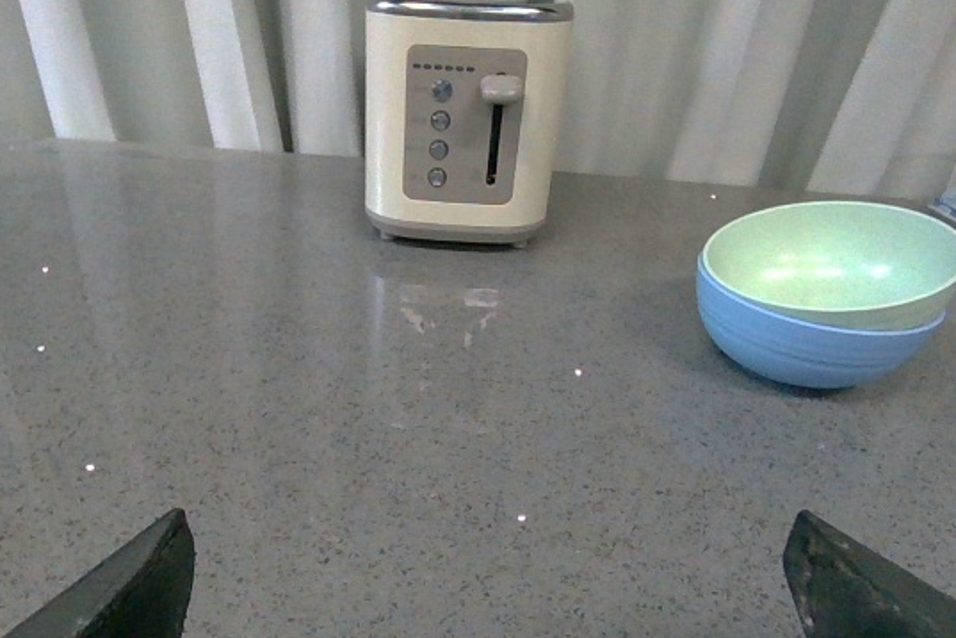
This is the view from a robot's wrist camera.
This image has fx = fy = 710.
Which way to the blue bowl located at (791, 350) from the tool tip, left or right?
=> right
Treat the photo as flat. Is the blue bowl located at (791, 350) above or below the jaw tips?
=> above
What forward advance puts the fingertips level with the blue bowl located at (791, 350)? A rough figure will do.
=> 27 cm
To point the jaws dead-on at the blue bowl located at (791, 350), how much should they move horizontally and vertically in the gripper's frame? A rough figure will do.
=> right by 20 cm, then down by 11 cm
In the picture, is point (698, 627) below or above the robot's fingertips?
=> below
